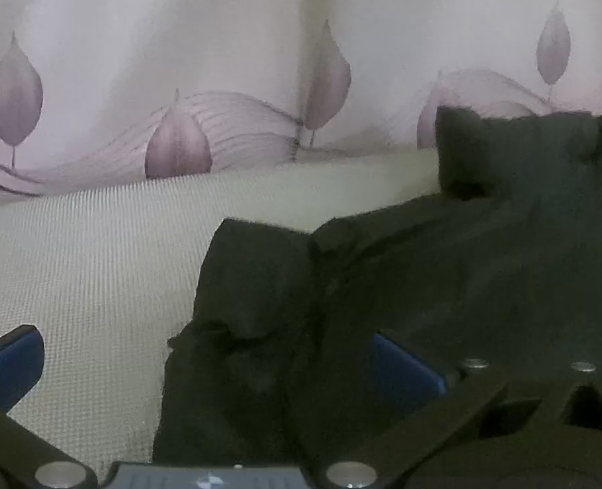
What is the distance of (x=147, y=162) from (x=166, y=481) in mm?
388

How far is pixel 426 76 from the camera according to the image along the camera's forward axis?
1.404 feet

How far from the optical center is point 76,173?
399 mm

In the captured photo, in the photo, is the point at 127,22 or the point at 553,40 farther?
the point at 553,40

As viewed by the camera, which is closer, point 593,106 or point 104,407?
point 104,407

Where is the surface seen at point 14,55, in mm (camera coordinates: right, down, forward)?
(-223, -151, 325)

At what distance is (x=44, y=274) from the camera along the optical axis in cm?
30.5

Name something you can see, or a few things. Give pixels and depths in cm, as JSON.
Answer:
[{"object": "pale mattress", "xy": [55, 275], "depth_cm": 30.5}, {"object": "curtain", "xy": [148, 2], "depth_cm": 34.0}]

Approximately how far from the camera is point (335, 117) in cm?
41.6

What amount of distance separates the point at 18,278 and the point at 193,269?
123 mm

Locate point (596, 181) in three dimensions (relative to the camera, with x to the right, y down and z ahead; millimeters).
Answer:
(232, -44, 333)

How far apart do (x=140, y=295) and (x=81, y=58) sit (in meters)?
0.203

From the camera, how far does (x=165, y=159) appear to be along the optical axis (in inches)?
16.46

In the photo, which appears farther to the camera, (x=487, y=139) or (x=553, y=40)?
(x=553, y=40)

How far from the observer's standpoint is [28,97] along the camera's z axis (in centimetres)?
34.9

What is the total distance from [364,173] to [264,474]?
387mm

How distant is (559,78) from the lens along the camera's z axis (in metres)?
0.485

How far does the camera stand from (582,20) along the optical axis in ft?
1.482
